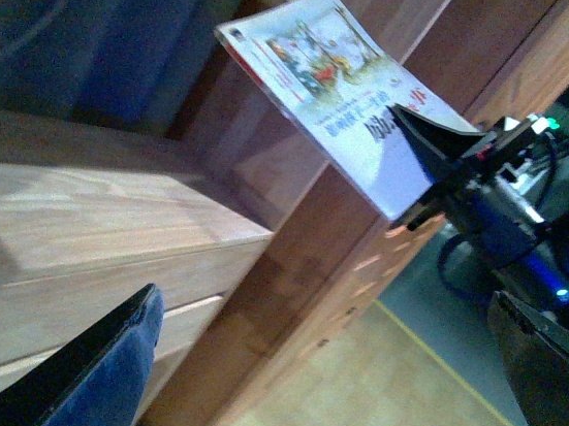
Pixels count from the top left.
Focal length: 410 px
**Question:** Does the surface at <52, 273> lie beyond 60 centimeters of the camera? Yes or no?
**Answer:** No

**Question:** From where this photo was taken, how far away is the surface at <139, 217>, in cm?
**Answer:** ~56 centimeters

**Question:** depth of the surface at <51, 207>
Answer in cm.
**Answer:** ~47 centimeters

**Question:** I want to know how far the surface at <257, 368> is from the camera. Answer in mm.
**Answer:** ~915 millimeters

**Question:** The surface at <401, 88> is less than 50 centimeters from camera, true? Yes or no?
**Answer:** Yes

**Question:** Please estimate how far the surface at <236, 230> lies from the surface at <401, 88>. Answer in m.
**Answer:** ~0.40 meters

